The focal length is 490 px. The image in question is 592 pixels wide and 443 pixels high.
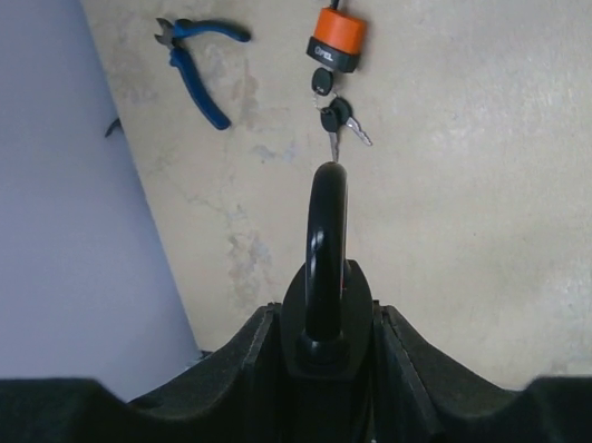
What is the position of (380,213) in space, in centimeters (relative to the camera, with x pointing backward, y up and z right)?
(-44.6, 0.8, 7.9)

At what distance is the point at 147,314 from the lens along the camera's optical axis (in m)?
0.762

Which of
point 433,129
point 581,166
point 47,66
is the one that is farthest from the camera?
point 47,66

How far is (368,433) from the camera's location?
0.415ft

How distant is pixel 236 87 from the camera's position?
53.3 cm

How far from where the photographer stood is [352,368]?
0.367 ft

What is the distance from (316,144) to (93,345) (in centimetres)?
45.7

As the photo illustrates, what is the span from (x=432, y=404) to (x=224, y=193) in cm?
55.1

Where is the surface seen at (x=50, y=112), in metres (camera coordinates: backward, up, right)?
(-0.703, 0.152, -0.341)

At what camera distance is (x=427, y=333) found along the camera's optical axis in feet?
1.472

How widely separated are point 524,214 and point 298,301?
282 millimetres

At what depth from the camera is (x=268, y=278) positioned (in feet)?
1.951

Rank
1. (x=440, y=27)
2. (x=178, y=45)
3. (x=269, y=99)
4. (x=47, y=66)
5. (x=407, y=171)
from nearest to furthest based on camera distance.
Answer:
(x=440, y=27) → (x=407, y=171) → (x=269, y=99) → (x=178, y=45) → (x=47, y=66)

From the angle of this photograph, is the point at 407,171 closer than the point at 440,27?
No

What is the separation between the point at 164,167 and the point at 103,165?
12.0 cm

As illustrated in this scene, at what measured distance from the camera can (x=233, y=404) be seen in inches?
2.77

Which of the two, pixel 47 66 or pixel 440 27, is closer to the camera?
pixel 440 27

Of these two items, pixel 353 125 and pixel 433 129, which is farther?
pixel 353 125

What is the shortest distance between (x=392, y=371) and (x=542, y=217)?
0.299m

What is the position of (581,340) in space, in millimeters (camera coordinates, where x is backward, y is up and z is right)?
(-347, -90, 215)

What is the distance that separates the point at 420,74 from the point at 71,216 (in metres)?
0.541

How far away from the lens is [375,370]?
0.121 meters

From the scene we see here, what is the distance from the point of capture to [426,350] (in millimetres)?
98
